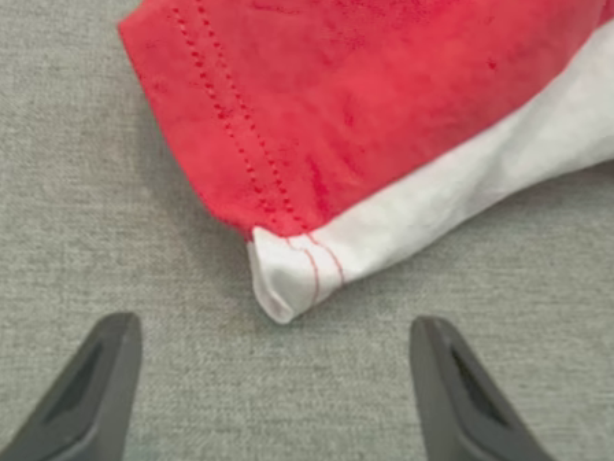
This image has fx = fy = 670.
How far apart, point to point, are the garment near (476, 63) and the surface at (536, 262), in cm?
5.2 cm
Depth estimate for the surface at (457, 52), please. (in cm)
14.2 cm
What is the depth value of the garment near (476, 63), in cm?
14.0 cm
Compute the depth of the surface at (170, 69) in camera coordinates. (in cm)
13.7 cm
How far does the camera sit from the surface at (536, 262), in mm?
164 mm
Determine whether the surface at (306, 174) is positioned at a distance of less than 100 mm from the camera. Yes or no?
No
